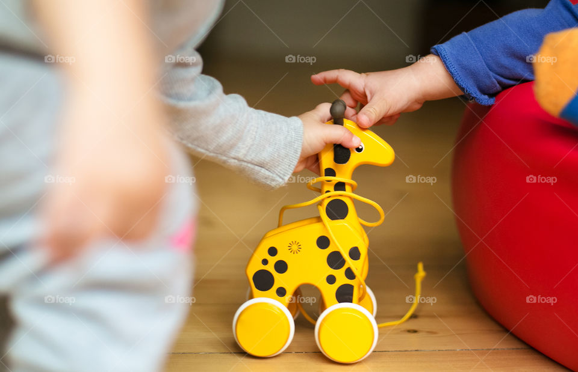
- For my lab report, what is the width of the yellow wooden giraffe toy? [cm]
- 12.9 centimetres
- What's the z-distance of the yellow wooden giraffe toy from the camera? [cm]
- 67.3 centimetres
